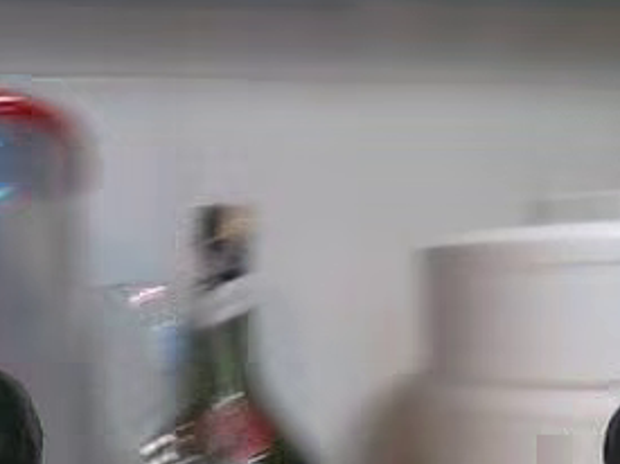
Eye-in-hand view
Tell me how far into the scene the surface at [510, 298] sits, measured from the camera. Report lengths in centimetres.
The depth is 46.2 cm.
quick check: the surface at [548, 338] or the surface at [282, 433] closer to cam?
The surface at [548, 338].
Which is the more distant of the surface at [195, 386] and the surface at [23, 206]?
the surface at [195, 386]
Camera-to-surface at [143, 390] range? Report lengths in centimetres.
The depth is 51.5 cm.
